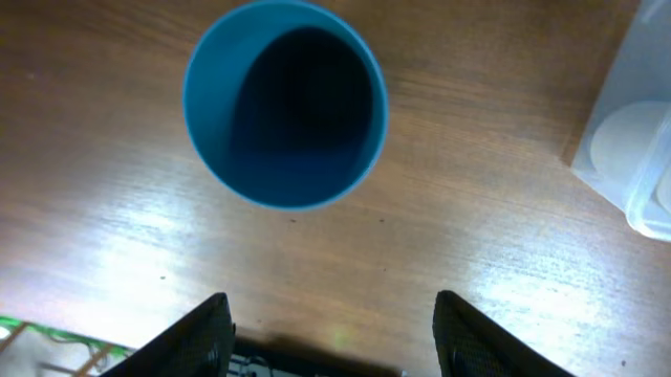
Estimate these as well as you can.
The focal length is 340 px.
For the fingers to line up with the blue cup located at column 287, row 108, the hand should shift four centimetres left.
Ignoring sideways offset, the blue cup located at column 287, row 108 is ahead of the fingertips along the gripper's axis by twenty-three centimetres.
